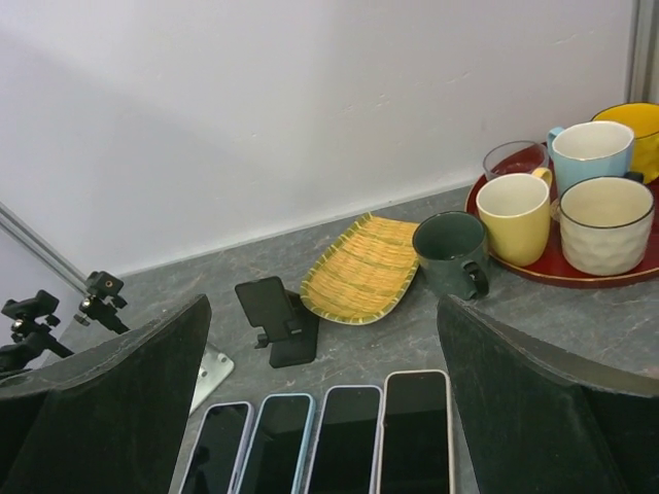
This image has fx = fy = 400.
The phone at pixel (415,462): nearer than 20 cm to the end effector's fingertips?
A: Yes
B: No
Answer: B: No
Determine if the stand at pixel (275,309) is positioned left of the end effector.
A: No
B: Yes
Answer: B: Yes
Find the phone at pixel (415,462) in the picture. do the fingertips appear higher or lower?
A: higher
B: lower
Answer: A: higher
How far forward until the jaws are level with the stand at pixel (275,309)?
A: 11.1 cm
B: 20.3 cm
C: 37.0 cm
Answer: B: 20.3 cm
